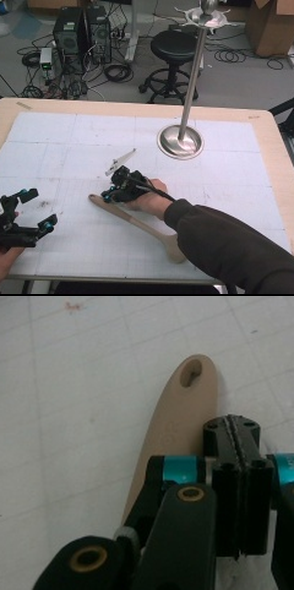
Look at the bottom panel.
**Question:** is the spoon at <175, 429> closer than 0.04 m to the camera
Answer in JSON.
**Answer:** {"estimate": false}

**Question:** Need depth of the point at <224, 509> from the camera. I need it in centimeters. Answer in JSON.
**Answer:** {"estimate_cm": 7.2}

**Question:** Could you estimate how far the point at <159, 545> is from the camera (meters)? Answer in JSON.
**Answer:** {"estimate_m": 0.053}

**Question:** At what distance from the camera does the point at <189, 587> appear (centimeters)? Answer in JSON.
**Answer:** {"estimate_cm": 4.5}

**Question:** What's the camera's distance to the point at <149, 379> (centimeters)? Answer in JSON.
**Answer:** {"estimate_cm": 13.3}

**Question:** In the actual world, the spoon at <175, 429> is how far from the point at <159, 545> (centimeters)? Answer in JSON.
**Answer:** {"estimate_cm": 4.5}

